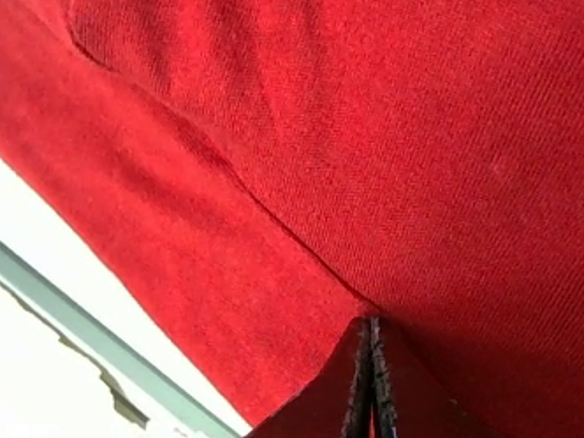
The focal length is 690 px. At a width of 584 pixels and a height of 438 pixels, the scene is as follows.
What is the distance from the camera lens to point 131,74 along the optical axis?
0.166 metres

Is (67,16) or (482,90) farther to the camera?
(67,16)

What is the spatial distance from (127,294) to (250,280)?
2.97 inches

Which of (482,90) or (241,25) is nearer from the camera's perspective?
(482,90)

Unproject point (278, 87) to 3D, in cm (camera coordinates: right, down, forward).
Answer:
(-0.2, -2.7, 14.2)

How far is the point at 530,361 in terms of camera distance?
0.125 meters

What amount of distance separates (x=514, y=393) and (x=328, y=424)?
0.184 ft

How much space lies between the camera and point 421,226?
0.128 m

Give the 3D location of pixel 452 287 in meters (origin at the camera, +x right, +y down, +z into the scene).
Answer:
(0.030, 0.013, 0.128)

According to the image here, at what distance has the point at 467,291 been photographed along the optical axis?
0.127 meters

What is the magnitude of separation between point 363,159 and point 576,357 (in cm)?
5.4

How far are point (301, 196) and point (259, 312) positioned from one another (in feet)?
0.129

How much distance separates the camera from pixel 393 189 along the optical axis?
0.426 ft

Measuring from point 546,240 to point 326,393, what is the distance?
0.045 meters

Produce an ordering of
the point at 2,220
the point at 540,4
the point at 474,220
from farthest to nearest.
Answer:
the point at 2,220
the point at 474,220
the point at 540,4

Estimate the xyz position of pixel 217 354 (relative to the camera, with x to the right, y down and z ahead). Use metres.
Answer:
(-0.020, 0.037, 0.192)

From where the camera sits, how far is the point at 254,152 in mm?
152

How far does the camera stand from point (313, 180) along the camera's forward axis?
0.142m

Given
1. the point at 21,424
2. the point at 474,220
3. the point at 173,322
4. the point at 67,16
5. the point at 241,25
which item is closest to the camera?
the point at 474,220

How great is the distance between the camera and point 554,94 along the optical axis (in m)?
0.103

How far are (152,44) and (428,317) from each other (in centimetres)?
8.5

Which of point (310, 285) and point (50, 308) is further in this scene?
point (50, 308)

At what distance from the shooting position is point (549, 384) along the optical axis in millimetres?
125
